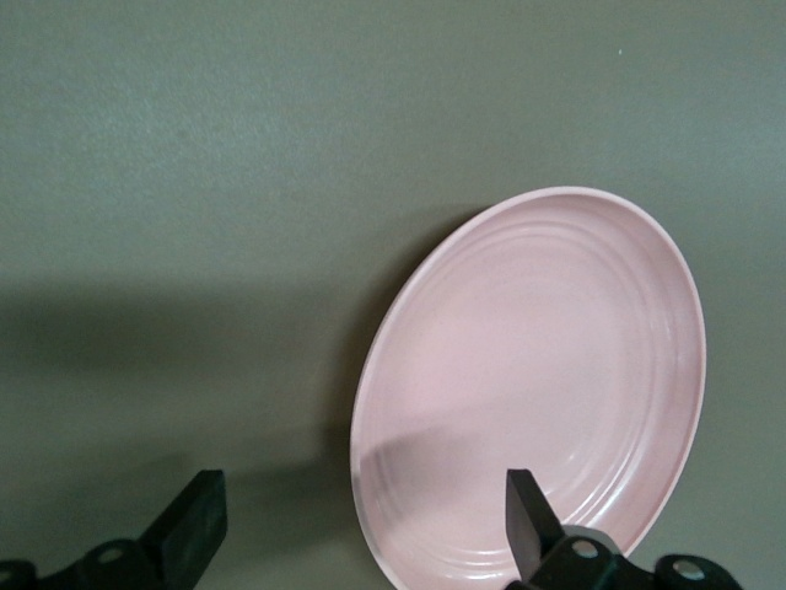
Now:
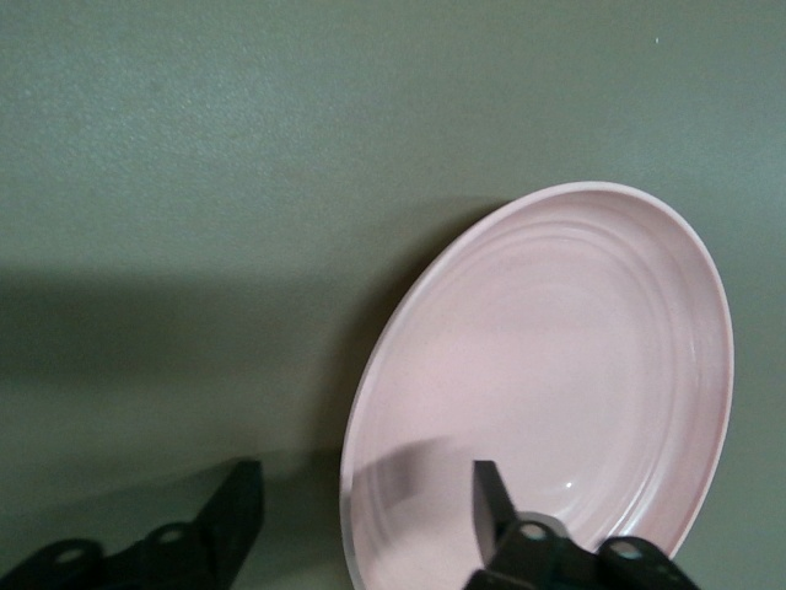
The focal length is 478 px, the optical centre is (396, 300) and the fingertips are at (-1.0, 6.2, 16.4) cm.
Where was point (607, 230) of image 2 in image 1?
[582, 227]
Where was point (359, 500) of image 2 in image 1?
[369, 479]
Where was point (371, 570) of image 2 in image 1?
[386, 538]
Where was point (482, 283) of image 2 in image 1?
[468, 280]
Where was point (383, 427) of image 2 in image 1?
[387, 409]
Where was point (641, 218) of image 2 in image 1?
[613, 216]
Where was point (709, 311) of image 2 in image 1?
[680, 296]
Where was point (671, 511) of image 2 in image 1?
[654, 477]
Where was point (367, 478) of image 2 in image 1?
[375, 458]
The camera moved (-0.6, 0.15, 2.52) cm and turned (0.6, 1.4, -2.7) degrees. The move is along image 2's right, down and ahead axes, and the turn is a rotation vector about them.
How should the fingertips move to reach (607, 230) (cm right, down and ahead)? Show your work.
Same point in image 1: (582, 227)
Lens distortion: small
Without the rotation = (582, 227) rotated by (-0.6, -1.4, 2.7) degrees = (571, 241)
Parallax in x = 571 − 607 = -36 px
Pixels from centre = 571 − 396 = 175 px
Depth = (focal length × move right − pixels from centre × move ahead) / parallax = (478 × (-0.6) − 175 × 2.52) / (-36) = (-286.8 − 441) / (-36) = -727.8 / (-36) = 20.2 cm
Right of the camera = (x − centre x) × depth / focal length = (607 − 396) × 20.2 / 478 = 8.9 cm
Down from the camera = (y − centre y) × depth / focal length = (230 − 300) × 20.2 / 478 = -3.0 cm
Offset = (right, down, depth) − fingertips = (8.9, -3.0, 20.2) − (-1.0, 6.2, 16.4) = (9.9, -9.2, 3.8) cm
Would the fingertips close on that exact spot? no
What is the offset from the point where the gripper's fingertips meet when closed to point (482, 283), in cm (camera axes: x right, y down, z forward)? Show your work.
Same point in image 1: (468, 280)
Lens distortion: small
Without the rotation = (468, 280) rotated by (-0.6, -1.4, 2.7) degrees = (457, 288)
Parallax in x = 457 − 482 = -25 px
Pixels from centre = 457 − 396 = 61 px
Depth = (focal length × move right − pixels from centre × move ahead) / parallax = (478 × (-0.6) − 61 × 2.52) / (-25) = (-286.8 − 153.72) / (-25) = -440.52 / (-25) = 17.6 cm
Right of the camera = (x − centre x) × depth / focal length = (482 − 396) × 17.6 / 478 = 3.2 cm
Down from the camera = (y − centre y) × depth / focal length = (283 − 300) × 17.6 / 478 = -0.6 cm
Offset = (right, down, depth) − fingertips = (3.2, -0.6, 17.6) − (-1.0, 6.2, 16.4) = (4.2, -6.8, 1.2) cm
Would the fingertips close on that exact spot? no
